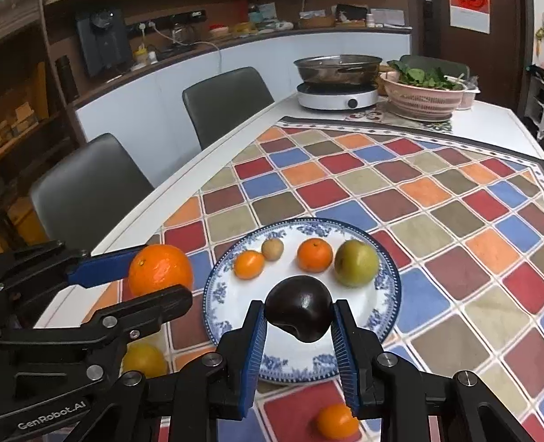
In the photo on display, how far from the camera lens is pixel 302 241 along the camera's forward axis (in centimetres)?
31.3

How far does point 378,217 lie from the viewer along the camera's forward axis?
36.3 centimetres

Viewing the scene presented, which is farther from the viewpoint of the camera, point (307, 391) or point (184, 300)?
point (307, 391)

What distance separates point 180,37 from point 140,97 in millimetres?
701

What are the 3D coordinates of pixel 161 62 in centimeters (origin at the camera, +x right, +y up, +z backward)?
(-48.4, 67.1, -95.8)

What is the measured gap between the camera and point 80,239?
0.689 m

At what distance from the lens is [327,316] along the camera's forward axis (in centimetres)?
10.9

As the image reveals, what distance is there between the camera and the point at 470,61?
1443 mm

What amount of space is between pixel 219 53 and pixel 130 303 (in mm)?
1448

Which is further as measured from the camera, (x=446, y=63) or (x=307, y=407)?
(x=446, y=63)

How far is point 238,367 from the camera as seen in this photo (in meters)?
0.075

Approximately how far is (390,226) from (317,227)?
101mm

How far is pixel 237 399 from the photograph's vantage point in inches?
2.52

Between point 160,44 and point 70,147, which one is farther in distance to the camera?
point 160,44

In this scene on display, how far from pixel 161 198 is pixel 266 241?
29.3 cm

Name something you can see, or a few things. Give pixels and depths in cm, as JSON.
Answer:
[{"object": "small orange", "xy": [249, 264], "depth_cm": 30.9}, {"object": "mandarin", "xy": [315, 255], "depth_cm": 29.5}, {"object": "dark plum", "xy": [300, 314], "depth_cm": 10.6}, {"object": "green fruit", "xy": [357, 263], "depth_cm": 26.0}, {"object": "small tan fruit", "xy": [272, 248], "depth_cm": 32.4}]

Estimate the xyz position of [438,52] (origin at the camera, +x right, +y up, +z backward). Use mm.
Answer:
(1252, 1349, -1543)

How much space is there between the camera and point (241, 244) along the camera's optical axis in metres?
0.353
